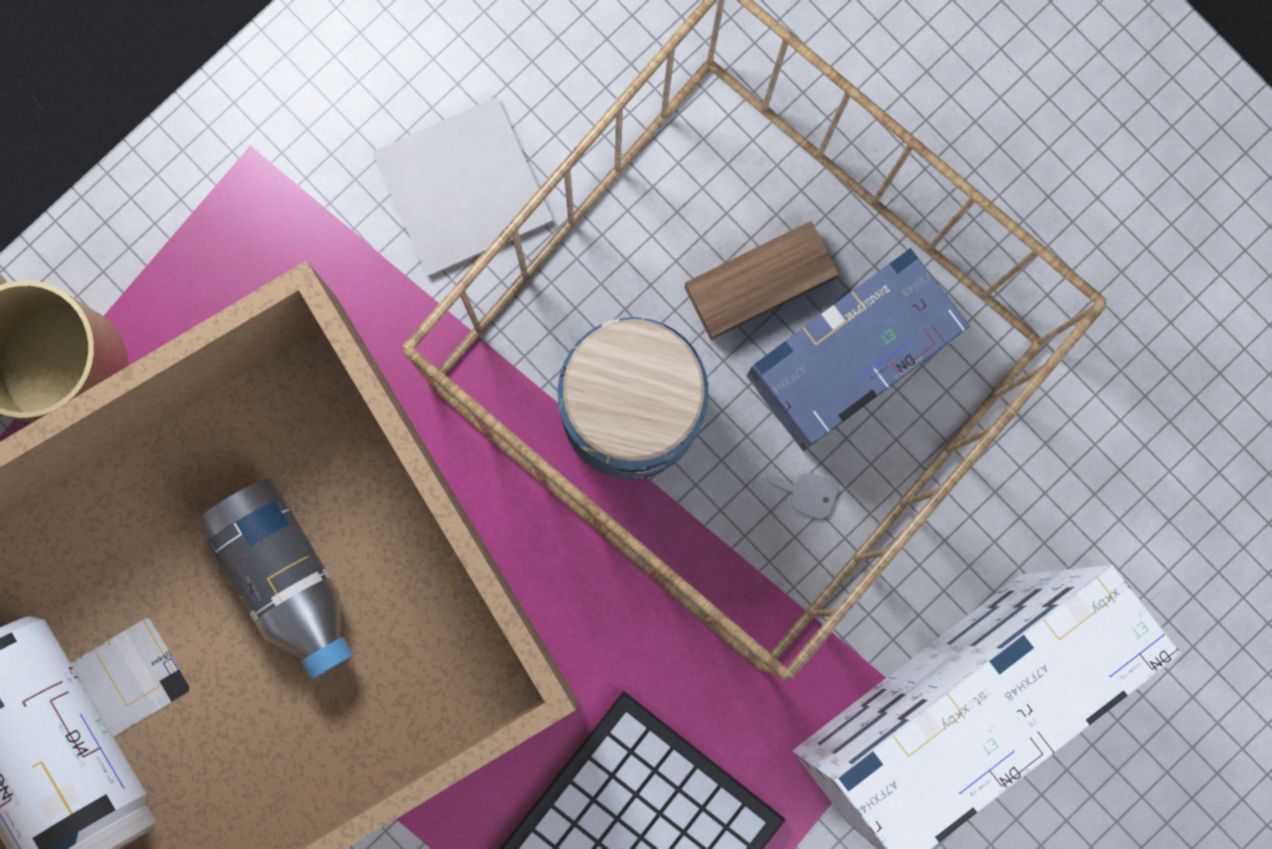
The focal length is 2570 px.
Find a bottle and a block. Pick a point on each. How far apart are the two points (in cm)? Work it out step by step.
Bottle: pixel (277, 575), depth ≈ 157.6 cm
Block: pixel (760, 279), depth ≈ 162.6 cm
Offset across the image ≈ 35.1 cm
Depth offset = 162.6 - 157.6 = 5.0 cm
Straight-line distance = √(offset across the image² + depth offset²) = √(35.1² + 5.0²) = 35.5 cm
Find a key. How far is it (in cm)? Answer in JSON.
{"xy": [809, 493], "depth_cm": 163.7}
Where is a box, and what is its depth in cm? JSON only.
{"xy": [986, 705], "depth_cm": 133.4}
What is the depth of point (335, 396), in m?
1.639
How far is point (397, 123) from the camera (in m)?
1.656
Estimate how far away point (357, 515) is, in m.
1.633
